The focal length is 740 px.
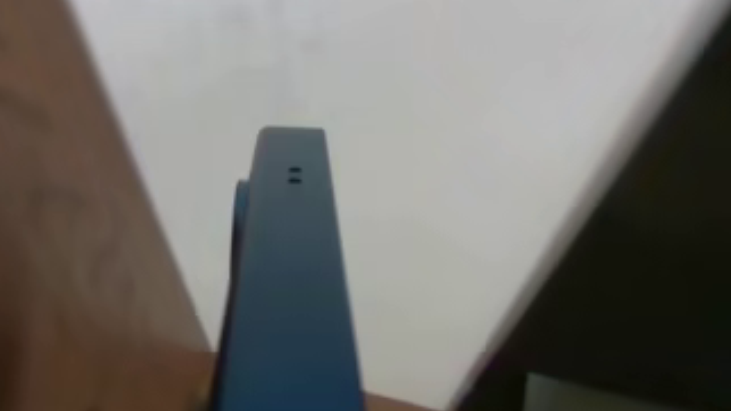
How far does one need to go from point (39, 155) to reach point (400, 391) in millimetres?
733

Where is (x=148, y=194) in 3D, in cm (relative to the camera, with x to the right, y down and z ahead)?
(-20.8, -1.1, 68.7)

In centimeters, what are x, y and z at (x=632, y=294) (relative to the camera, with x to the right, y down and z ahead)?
(34.7, 11.6, 102.9)

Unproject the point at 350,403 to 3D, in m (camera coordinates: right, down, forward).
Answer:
(-0.002, 0.021, 0.079)

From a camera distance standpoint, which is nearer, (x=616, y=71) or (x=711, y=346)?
(x=616, y=71)

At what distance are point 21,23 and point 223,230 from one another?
1.152 ft

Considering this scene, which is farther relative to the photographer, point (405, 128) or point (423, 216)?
point (423, 216)

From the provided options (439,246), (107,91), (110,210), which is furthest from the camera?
(439,246)

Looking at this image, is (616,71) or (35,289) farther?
(35,289)

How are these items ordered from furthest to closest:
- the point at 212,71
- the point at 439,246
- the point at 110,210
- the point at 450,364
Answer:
the point at 450,364 → the point at 439,246 → the point at 110,210 → the point at 212,71

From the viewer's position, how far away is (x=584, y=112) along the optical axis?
45.2cm

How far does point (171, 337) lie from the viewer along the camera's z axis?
888 mm

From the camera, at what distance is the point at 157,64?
50.0 cm

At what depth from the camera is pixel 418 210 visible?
0.599 meters

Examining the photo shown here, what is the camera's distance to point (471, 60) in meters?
0.431

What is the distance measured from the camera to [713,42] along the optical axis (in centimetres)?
38.7

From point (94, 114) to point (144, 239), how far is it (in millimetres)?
205

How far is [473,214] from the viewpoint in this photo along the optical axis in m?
0.588

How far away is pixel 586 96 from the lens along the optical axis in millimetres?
439

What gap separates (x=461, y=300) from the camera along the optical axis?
73.8 cm

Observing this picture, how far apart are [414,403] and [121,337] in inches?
20.90

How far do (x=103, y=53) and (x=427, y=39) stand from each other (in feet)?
0.764

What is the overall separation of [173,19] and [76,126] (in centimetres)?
11.9
